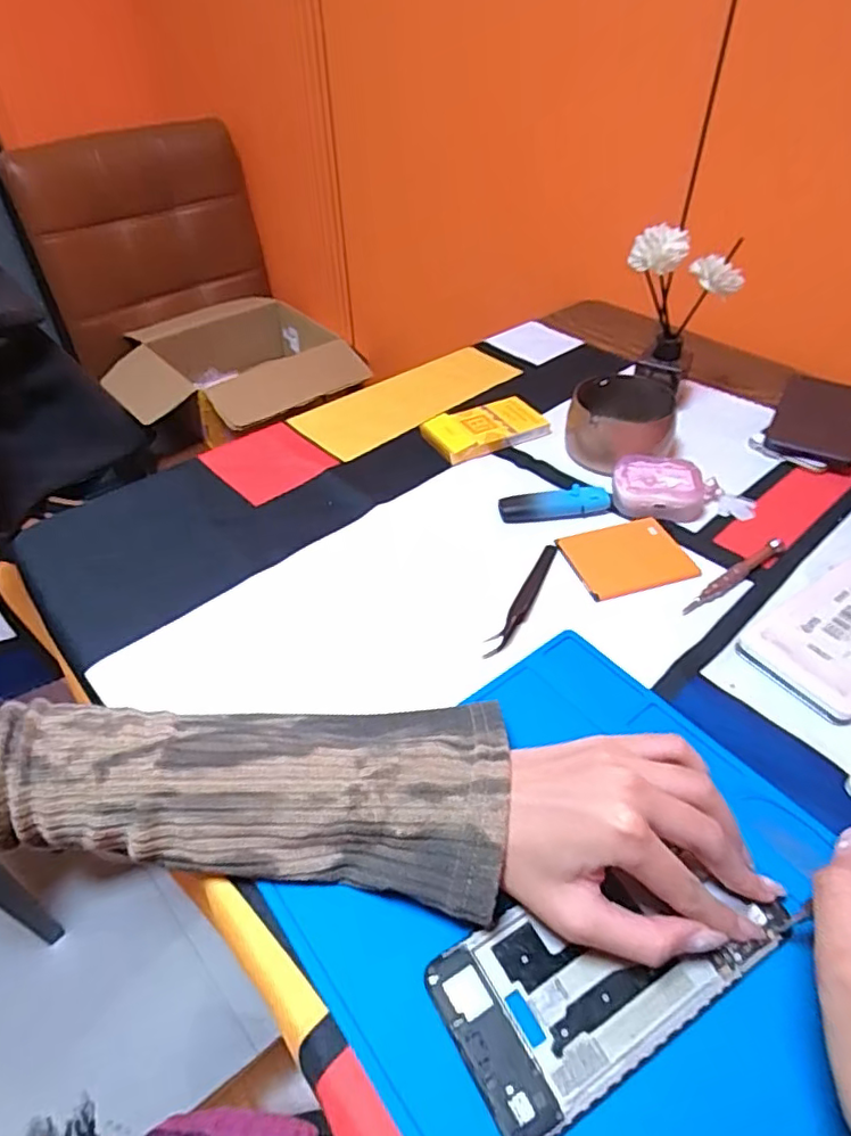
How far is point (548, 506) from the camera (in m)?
0.48
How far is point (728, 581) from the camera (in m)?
0.44
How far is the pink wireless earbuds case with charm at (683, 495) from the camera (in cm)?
49.6
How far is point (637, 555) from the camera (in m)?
0.46
